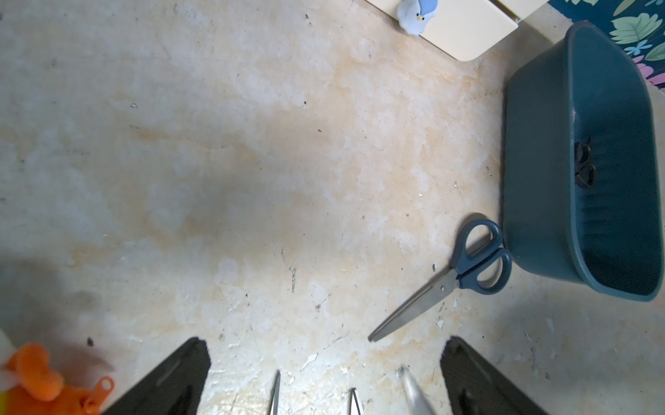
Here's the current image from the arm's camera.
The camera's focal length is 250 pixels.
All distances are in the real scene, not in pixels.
Going straight from the spot at (538, 258) to the spot at (123, 408) covers 292 mm.
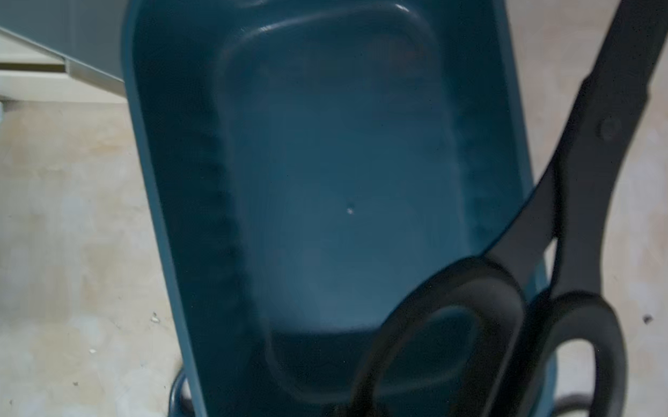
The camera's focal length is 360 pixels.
Going straight from the spot at (300, 61) to the spot at (435, 70) covers 79 mm.
